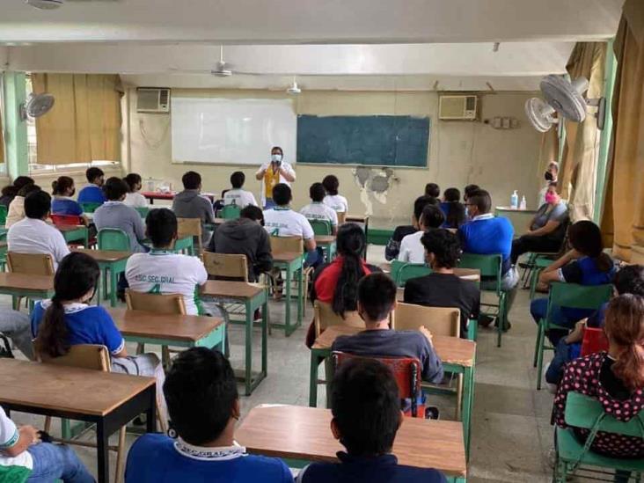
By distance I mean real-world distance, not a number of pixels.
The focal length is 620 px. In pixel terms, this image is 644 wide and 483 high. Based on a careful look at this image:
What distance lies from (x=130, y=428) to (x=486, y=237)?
296 centimetres

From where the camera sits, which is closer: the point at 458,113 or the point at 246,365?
the point at 246,365

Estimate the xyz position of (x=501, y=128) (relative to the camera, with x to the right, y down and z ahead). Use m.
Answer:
(2.86, -1.80, 9.84)

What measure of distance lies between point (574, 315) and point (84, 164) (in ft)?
30.0

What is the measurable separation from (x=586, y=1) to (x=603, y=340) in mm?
3654

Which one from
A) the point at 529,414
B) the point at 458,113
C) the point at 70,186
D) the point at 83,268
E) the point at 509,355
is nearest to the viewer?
the point at 83,268

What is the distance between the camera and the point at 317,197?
628cm

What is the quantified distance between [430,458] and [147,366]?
1.54m

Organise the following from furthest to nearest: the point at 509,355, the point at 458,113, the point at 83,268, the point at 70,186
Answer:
the point at 458,113 > the point at 70,186 > the point at 509,355 > the point at 83,268

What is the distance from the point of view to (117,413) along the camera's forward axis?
208 cm

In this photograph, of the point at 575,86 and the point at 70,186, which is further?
the point at 70,186

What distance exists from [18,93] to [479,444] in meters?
8.71

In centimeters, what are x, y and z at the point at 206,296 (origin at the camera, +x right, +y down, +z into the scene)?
(-68, 33, 363)

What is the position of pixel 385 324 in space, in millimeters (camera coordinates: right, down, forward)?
(251, 326, 2428)

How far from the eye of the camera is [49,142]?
995 cm

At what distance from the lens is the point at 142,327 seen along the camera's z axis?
2.92 meters

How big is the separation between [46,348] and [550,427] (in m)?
2.63

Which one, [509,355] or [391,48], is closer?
[509,355]

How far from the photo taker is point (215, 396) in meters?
1.43

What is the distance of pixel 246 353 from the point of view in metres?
3.69

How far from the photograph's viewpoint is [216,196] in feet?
35.5

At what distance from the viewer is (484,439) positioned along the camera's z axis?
3256 mm

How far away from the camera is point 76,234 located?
5.86m
